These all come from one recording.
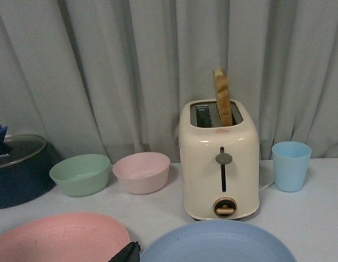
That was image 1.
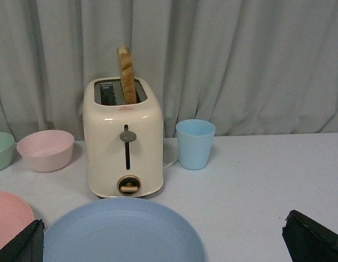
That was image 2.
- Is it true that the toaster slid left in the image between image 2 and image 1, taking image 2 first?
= no
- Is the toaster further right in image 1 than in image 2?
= yes
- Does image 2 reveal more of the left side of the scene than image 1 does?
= no
